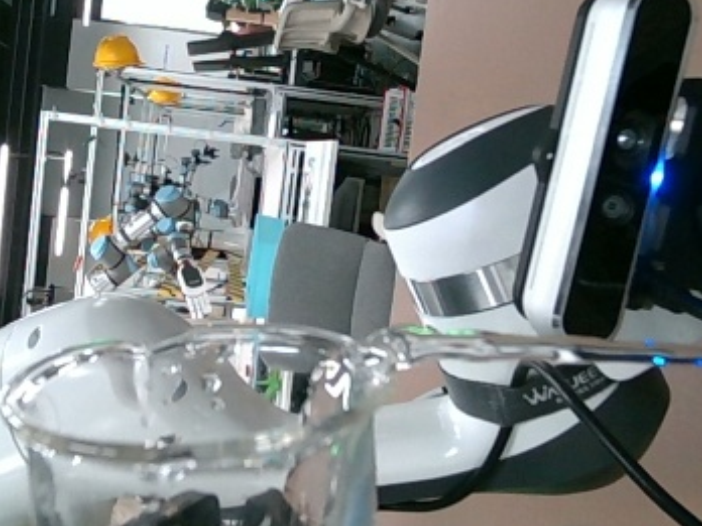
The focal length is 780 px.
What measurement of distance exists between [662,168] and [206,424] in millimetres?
133

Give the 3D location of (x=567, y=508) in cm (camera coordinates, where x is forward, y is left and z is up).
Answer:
(67.4, -17.8, -20.2)

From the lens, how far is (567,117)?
7.54 inches

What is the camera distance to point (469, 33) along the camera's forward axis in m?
1.04

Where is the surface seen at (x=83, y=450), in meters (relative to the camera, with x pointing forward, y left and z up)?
(0.098, 0.034, -0.024)

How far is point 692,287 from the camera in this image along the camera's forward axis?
0.699ft

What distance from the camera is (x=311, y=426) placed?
0.10 m

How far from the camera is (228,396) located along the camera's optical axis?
129mm

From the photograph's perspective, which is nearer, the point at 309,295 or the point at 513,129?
the point at 513,129

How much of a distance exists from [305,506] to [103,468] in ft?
0.09

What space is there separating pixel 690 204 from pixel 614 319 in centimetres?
3.6

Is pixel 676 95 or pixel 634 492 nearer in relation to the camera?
pixel 676 95

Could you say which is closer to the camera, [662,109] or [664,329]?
[662,109]

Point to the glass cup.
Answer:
(196, 508)

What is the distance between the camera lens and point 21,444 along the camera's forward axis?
102 millimetres

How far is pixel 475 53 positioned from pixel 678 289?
843 mm

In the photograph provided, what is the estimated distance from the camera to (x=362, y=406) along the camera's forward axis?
10.9 centimetres

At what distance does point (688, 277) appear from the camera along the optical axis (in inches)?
8.34
